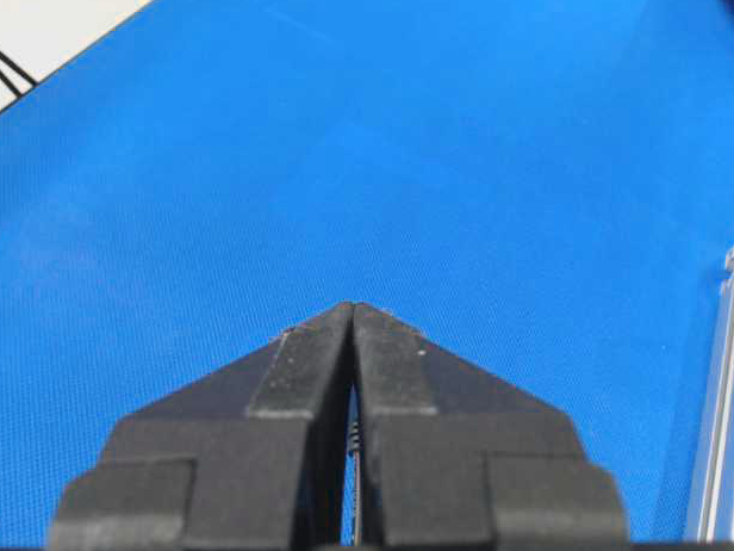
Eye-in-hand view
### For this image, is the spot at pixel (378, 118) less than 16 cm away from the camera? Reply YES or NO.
NO

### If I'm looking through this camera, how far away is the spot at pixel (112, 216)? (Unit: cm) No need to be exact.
28 cm

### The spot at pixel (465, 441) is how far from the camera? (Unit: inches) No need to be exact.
3 in

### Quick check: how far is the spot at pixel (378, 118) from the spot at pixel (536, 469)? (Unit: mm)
283 mm

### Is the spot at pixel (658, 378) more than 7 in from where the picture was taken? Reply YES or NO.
YES

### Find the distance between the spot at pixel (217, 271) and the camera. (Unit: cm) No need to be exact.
27 cm

